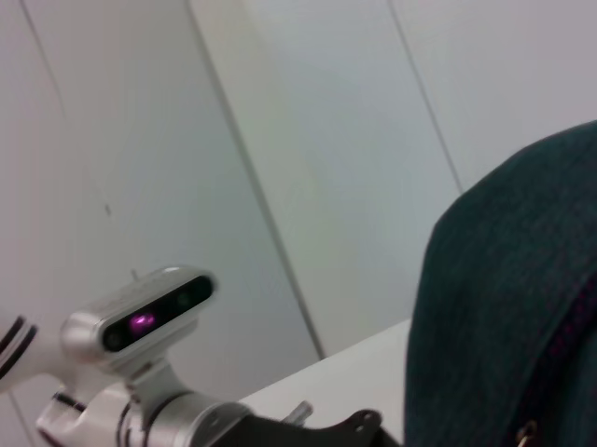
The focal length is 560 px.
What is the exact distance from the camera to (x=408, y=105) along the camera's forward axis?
704 millimetres

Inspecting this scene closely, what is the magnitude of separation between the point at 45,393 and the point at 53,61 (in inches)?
27.81

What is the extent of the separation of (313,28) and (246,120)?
437 millimetres

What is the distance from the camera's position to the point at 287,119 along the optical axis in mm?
1042

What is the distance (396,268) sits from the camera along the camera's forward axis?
898 mm

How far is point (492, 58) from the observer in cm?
55.4

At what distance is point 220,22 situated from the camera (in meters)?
1.157

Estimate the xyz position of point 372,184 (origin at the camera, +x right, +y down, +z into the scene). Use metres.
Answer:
(0.103, -0.063, 0.861)

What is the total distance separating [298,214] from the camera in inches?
46.18

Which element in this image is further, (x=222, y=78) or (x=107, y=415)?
(x=222, y=78)

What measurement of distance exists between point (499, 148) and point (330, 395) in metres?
0.344

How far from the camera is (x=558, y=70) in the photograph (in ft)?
1.620

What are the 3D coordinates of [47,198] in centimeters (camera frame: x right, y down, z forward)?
(-54.6, -5.8, 120.5)

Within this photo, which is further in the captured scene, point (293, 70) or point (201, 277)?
point (293, 70)

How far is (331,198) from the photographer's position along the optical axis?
1.007m

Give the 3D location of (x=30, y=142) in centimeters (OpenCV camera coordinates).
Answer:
(-58.0, -17.8, 120.3)

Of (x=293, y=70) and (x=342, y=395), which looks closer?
(x=342, y=395)

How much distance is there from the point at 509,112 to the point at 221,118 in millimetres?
868

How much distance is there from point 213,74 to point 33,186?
0.466 m

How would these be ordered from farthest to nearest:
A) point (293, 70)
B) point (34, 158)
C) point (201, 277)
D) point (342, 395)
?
point (34, 158) → point (293, 70) → point (342, 395) → point (201, 277)

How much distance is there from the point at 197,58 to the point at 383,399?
963mm

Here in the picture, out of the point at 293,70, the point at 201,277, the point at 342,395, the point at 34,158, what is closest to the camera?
the point at 201,277

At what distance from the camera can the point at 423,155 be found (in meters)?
0.716
